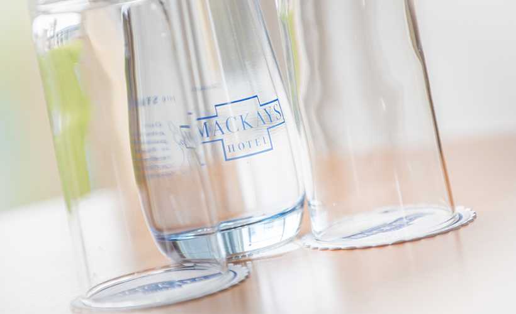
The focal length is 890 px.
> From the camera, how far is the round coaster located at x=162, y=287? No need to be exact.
About 0.44 m.
